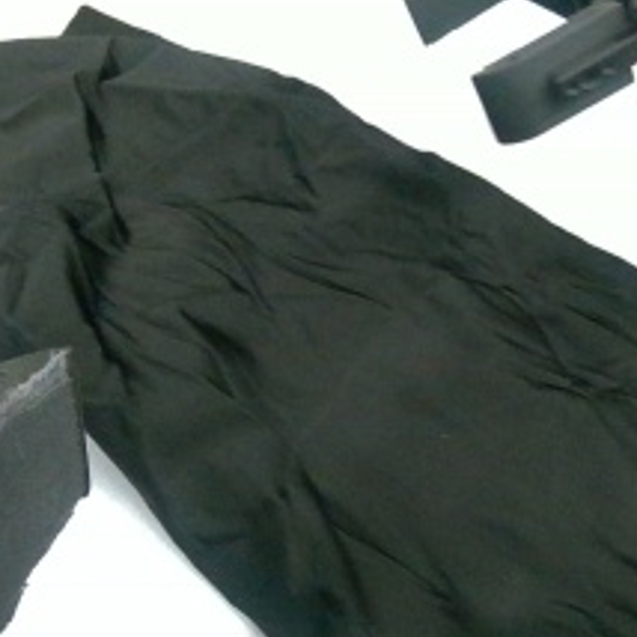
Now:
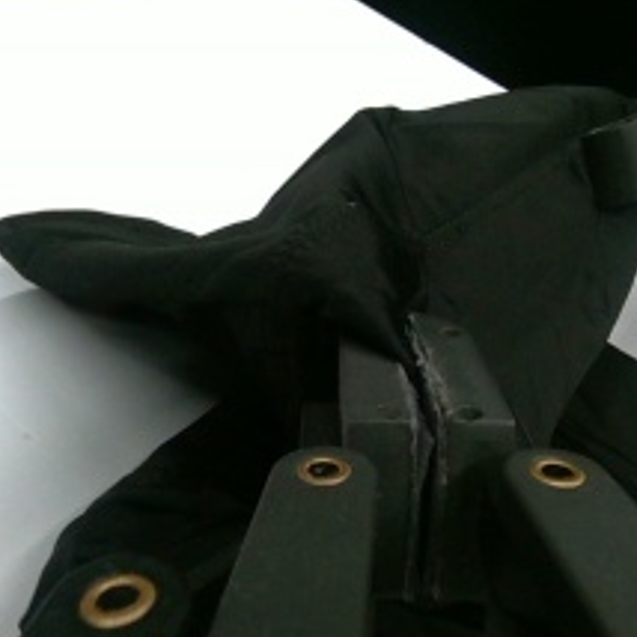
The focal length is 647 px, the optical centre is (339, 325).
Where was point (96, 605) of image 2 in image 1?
on the gripper
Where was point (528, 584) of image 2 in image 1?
on the gripper
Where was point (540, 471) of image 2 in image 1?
on the gripper
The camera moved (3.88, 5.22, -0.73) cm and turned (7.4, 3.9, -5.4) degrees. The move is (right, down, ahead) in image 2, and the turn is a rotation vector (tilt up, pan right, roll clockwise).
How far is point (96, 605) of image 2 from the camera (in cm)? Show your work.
In image 1: it moves with the camera, so can't triangulate
Depth by eye ≈ 5.6 cm
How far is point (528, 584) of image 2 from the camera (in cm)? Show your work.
In image 1: it moves with the camera, so can't triangulate
Depth by eye ≈ 6.5 cm
